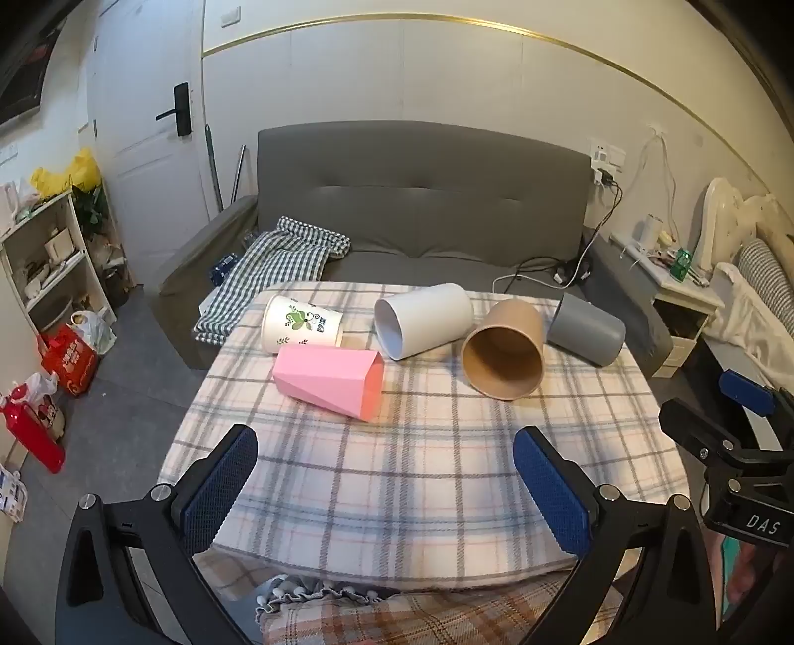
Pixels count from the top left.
- lens-to-brown cup at x=504, y=350 distance: 35.5 centimeters
- lens-to-printed paper cup at x=303, y=325 distance: 30.8 centimeters
- lens-to-pink faceted cup at x=330, y=382 distance: 25.6 centimeters
- lens-to-white cup at x=422, y=320 distance: 31.4 centimeters
- lens-to-grey cup at x=586, y=335 distance: 32.4 centimeters
- lens-to-plaid table at x=397, y=477 distance: 24.2 centimeters
- length estimate for the white cup at x=422, y=320: 11.7 centimeters
